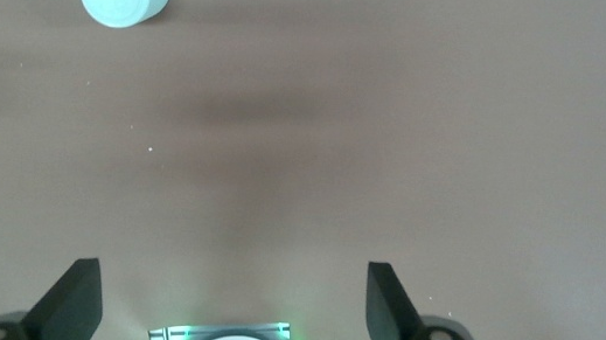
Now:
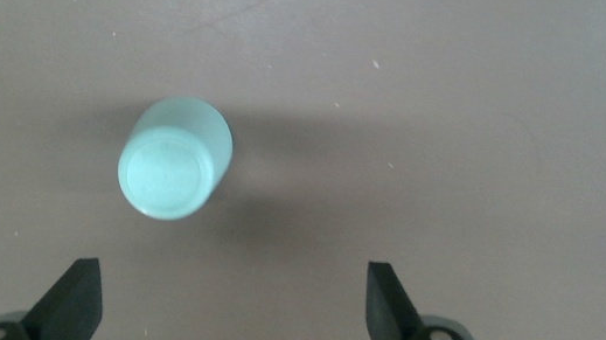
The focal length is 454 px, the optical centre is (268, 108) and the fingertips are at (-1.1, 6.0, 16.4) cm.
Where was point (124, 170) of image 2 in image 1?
out of view
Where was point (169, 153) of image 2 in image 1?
out of view
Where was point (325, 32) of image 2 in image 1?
out of view
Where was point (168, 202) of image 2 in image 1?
[120, 14]
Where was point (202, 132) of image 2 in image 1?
out of view
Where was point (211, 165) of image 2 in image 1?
out of view
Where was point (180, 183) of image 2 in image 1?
[126, 0]
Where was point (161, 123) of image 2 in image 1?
out of view
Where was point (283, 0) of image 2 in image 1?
out of view
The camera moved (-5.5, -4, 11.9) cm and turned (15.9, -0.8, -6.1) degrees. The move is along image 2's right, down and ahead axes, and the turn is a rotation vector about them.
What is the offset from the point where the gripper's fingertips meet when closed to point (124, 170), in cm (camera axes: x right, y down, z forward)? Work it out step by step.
In image 1: out of view, so can't triangulate
Estimated depth: about 26.4 cm
Right of the camera = (x - centre x) * depth / focal length = (124 - 268) * 26.4 / 454 = -8.4 cm
Down from the camera = (y - centre y) * depth / focal length = (170 - 108) * 26.4 / 454 = 3.6 cm
Offset = (right, down, depth) - fingertips = (-8.4, 3.6, 26.4) - (-1.1, 6.0, 16.4) = (-7.3, -2.4, 10.0) cm
Would closing now pinch that exact spot? no
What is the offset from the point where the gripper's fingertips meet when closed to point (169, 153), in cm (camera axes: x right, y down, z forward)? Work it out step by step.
In image 1: out of view, so can't triangulate
Estimated depth: about 26.3 cm
Right of the camera = (x - centre x) * depth / focal length = (169 - 268) * 26.3 / 454 = -5.7 cm
Down from the camera = (y - centre y) * depth / focal length = (153 - 108) * 26.3 / 454 = 2.6 cm
Offset = (right, down, depth) - fingertips = (-5.7, 2.6, 26.3) - (-1.1, 6.0, 16.4) = (-4.6, -3.4, 9.9) cm
Would closing now pinch that exact spot? no
